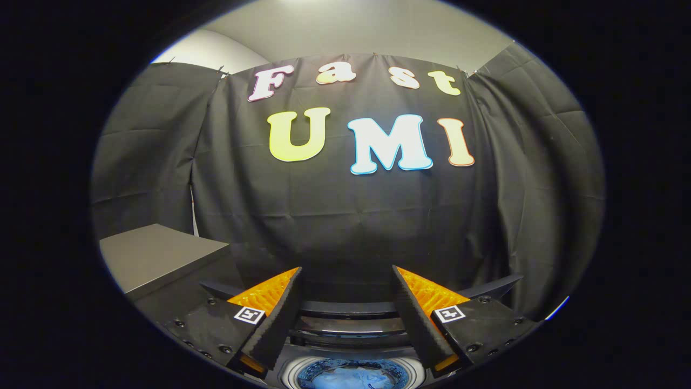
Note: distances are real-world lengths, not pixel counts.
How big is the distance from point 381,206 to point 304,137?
51.3cm

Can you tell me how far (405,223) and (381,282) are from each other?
0.34 metres

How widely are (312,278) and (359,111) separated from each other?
0.95 m

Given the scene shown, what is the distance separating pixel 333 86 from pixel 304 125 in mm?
317

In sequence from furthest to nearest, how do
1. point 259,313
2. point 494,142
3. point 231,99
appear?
point 231,99, point 494,142, point 259,313

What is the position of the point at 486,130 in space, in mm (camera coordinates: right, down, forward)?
(721, -437, 654)

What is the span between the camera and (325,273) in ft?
2.51

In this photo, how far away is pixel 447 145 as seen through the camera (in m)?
0.71

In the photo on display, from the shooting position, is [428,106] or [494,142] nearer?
[494,142]

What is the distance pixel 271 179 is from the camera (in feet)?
2.54

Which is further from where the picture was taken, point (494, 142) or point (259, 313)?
point (494, 142)

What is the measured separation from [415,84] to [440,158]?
52.8 centimetres

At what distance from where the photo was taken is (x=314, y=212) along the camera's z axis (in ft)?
2.50

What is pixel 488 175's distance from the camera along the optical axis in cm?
67.2

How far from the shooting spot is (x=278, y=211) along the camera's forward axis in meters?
0.77

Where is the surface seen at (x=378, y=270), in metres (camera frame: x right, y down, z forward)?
(0.125, 0.359, 0.750)

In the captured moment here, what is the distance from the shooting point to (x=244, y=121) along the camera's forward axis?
0.75 metres

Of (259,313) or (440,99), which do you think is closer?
(259,313)

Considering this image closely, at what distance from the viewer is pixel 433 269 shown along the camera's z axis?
0.74 meters

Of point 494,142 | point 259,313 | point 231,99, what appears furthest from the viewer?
point 231,99

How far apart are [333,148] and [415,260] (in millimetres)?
693

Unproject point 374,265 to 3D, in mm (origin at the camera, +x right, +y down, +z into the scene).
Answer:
(106, 329, 749)

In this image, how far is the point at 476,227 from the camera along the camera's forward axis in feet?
2.36
